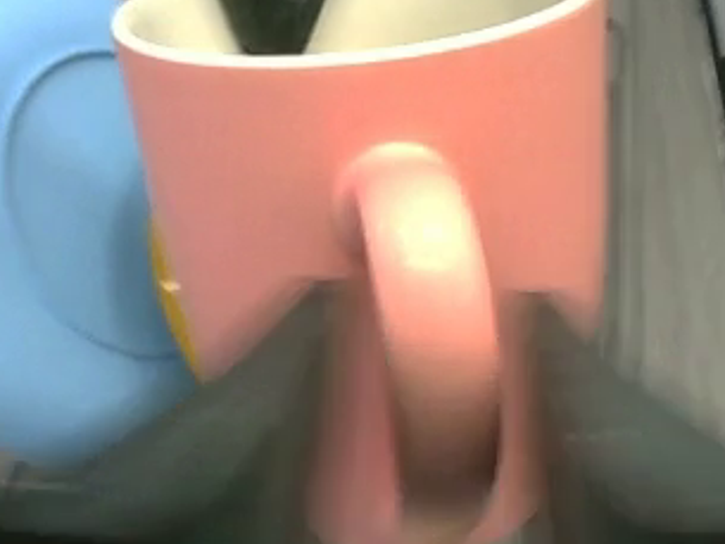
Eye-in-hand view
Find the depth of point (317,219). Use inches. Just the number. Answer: 5.7
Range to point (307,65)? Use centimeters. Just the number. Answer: 13.3
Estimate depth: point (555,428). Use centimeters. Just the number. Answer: 9.5
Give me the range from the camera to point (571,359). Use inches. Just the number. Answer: 4.2
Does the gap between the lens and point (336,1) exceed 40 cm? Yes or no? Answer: no
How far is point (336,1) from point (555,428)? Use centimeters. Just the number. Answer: 13.1
